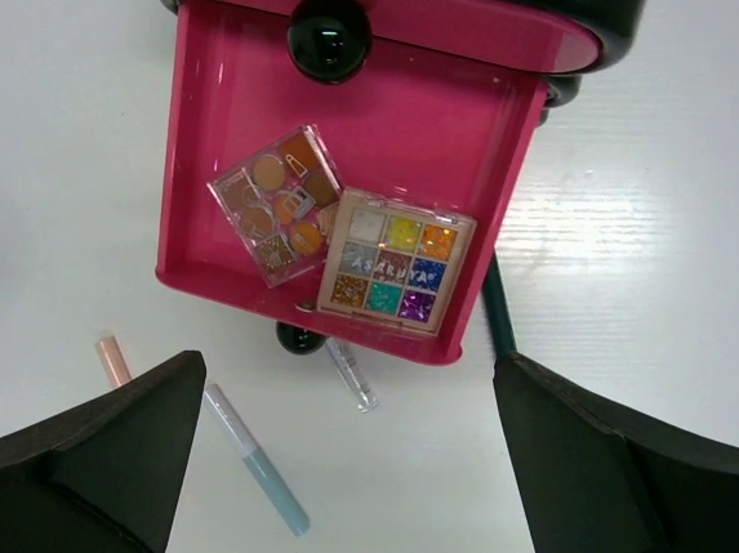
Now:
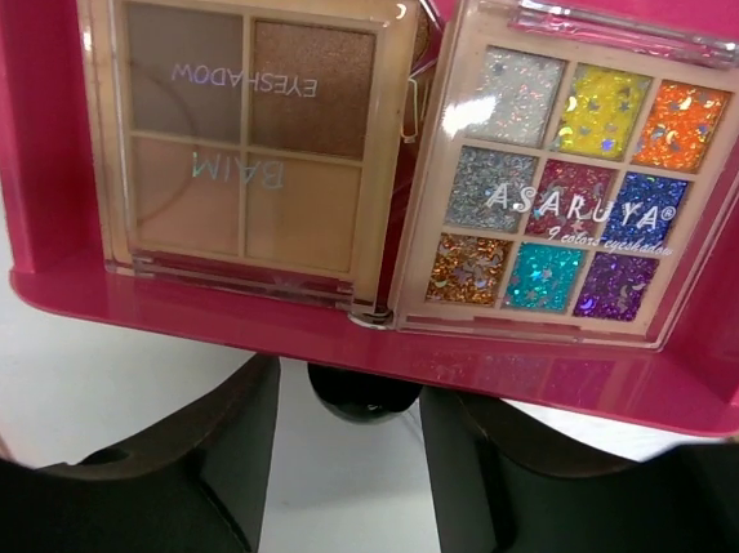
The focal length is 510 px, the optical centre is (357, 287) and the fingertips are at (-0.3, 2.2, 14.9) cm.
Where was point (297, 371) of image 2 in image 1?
[270, 325]
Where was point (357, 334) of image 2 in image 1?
[300, 312]
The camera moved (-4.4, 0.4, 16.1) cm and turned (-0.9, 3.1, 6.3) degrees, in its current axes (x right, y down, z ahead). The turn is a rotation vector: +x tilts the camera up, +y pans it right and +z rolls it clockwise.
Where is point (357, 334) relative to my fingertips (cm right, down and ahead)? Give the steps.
Match in image 1: (300, 312)
Lens distortion: small
With the camera's turn undone = (300, 312) rotated by (0.9, -3.1, -6.3) degrees = (275, 312)
Shift in x = 275 - 357 = -82 px
Pixels from centre = 275 - 357 = -82 px
Depth = (focal length × move right - pixels from centre × move ahead) / shift = (510 × (-4.4) - (-82) × 16.1) / (-82) = (-2244 - (-1320.2)) / (-82) = -923.8 / (-82) = 11.3 cm
Right of the camera = (x - centre x) × depth / focal length = (357 - 357) × 11.3 / 510 = 0.0 cm
Down from the camera = (y - centre y) × depth / focal length = (334 - 287) × 11.3 / 510 = 1.0 cm
From the fingertips = (right, down, depth) - fingertips = (0.0, 1.0, 11.3) - (-0.3, 2.2, 14.9) = (0.3, -1.2, -3.6) cm
Is that point where the fingertips would close? no
